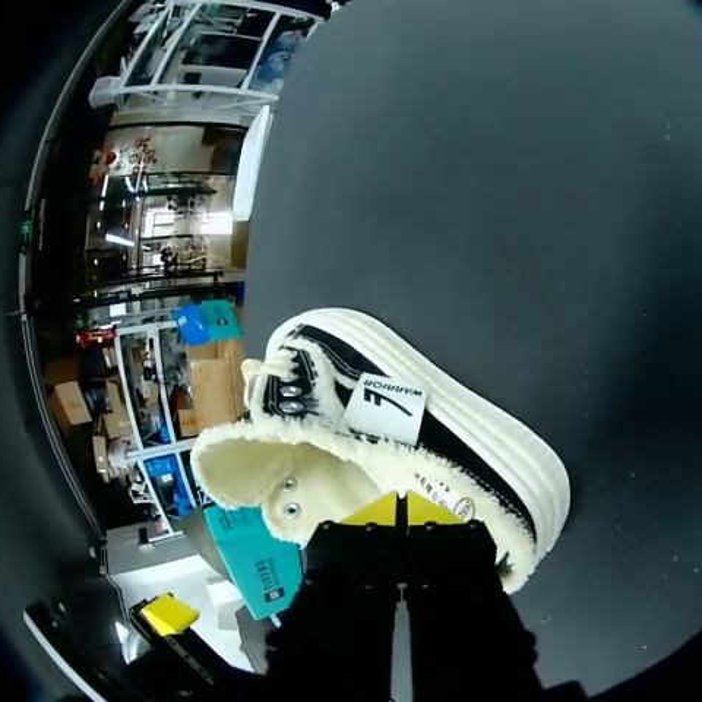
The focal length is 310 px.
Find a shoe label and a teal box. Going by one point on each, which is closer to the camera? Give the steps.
Shoe label: at (385, 408), depth ≈ 13.8 cm
Teal box: at (265, 566), depth ≈ 43.8 cm
Depths: 13.8 < 43.8
Answer: shoe label
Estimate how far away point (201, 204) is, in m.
2.790
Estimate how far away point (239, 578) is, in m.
0.405
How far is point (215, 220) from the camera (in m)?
2.984
